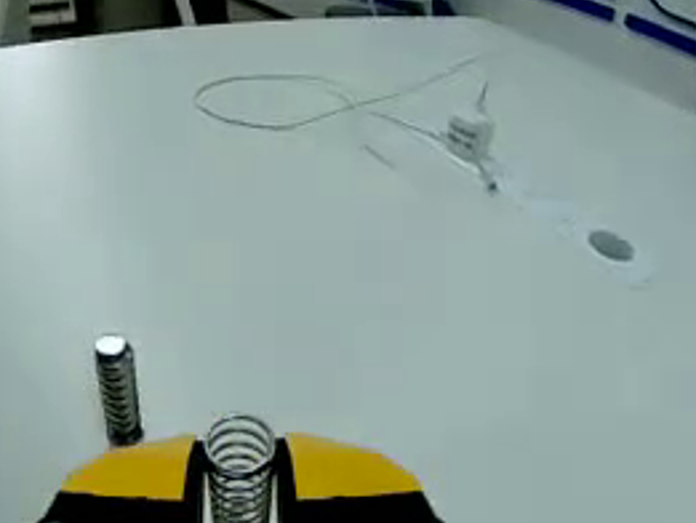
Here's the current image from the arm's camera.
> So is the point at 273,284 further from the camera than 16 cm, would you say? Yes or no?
yes
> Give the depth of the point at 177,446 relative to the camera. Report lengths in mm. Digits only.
102
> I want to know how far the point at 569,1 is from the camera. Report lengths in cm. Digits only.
210.5
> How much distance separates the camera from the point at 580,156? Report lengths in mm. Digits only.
567
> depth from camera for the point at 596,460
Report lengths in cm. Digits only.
25.3
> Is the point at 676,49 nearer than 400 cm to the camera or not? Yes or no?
yes
